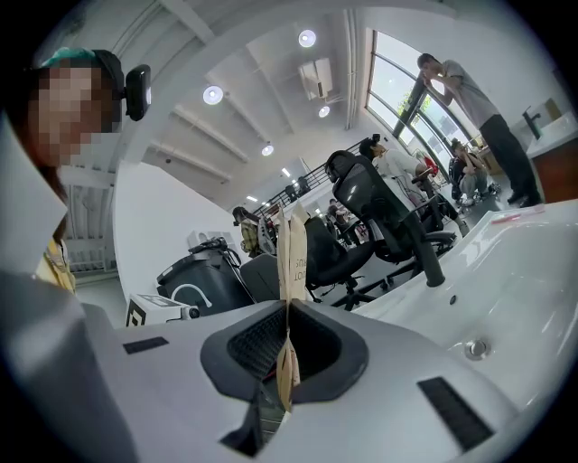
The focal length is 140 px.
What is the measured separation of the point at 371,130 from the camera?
428.3cm

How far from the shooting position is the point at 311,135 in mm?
5200

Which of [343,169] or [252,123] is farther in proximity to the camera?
[252,123]

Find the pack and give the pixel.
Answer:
(289, 244)

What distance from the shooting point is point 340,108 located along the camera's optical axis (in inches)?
174.96

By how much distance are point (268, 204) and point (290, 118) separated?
3848mm

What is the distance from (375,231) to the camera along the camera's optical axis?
2.751 feet

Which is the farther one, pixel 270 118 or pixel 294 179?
pixel 294 179

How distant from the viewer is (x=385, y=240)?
0.788m

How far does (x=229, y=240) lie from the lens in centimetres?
289.5

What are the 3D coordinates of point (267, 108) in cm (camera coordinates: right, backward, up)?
(-80.8, -392.6, 449.1)

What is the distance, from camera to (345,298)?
1.021 m

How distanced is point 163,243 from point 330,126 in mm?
6983

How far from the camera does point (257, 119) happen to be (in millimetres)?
4195

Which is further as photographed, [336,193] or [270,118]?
[270,118]

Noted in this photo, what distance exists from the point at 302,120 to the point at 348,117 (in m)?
1.885

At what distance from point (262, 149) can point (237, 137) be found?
118.8 cm

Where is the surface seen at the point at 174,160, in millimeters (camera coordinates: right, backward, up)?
(-4182, -3749, 2590)
